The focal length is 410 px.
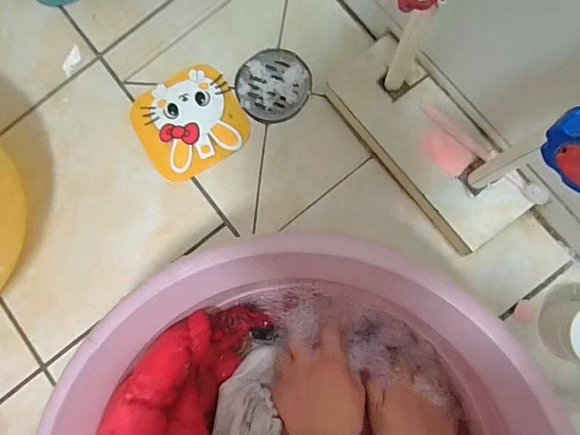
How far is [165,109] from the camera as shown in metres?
0.578

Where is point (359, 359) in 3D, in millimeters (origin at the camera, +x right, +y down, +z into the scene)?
(71, 146, 420)

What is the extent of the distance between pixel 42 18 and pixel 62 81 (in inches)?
4.07

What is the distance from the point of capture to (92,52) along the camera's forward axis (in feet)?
1.981

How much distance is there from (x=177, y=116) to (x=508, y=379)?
49.4cm

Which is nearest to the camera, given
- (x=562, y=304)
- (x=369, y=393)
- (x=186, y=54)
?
(x=369, y=393)

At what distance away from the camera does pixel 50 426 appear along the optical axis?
1.139ft

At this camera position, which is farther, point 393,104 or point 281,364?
point 393,104

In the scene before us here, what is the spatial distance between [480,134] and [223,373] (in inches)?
15.81

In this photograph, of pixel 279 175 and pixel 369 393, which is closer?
pixel 369 393

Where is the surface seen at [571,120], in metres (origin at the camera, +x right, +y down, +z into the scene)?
(0.143, -0.049, 0.214)

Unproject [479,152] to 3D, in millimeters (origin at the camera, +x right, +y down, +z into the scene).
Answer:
(222, -76, 492)

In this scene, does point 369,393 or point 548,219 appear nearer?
point 369,393

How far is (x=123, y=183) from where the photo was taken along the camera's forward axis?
55.9 centimetres

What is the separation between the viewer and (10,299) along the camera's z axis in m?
0.551

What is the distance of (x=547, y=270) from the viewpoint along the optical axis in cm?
50.8

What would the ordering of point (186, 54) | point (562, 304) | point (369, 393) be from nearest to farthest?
1. point (369, 393)
2. point (562, 304)
3. point (186, 54)

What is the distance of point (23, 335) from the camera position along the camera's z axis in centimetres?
55.1

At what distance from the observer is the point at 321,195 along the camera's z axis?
21.21 inches

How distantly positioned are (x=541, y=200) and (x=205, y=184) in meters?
0.407

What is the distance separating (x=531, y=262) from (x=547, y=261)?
19 mm

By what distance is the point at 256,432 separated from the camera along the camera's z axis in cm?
39.8

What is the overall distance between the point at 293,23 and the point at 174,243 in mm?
347
